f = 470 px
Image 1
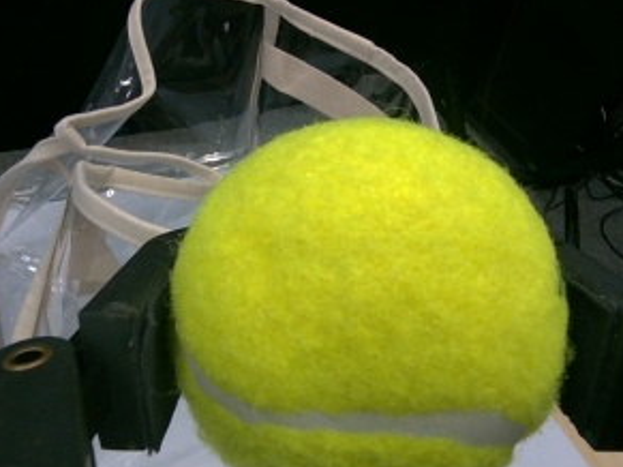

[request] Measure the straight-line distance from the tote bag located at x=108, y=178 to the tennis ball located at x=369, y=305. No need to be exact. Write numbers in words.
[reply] twenty centimetres
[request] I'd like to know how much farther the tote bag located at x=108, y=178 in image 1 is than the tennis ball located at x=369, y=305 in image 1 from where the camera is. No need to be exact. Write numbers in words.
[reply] seventeen centimetres
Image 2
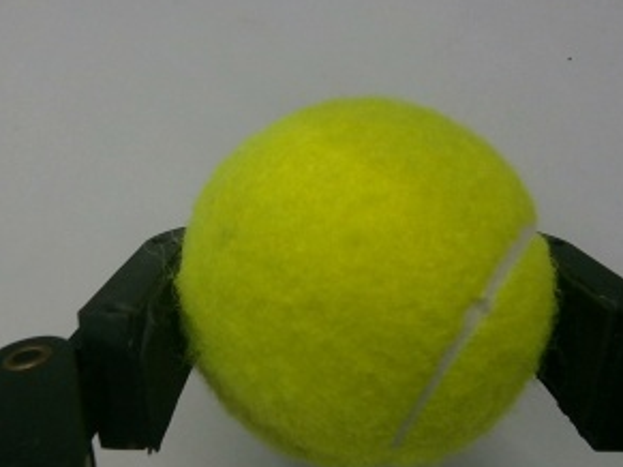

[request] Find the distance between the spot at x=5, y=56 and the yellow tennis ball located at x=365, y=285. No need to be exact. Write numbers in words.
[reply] twenty-two centimetres
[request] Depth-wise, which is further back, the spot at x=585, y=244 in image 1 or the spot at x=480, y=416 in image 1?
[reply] the spot at x=585, y=244 in image 1
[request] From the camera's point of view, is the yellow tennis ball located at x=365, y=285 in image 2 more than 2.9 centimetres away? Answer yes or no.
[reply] yes
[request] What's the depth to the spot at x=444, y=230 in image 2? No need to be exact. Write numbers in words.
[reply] six centimetres
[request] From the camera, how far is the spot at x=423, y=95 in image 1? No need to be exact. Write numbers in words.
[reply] twenty-six centimetres
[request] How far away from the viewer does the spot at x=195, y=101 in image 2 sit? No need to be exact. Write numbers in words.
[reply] nineteen centimetres
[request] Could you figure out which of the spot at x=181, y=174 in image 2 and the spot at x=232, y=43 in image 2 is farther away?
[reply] the spot at x=232, y=43 in image 2
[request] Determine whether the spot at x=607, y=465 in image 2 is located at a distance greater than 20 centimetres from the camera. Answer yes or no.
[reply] no
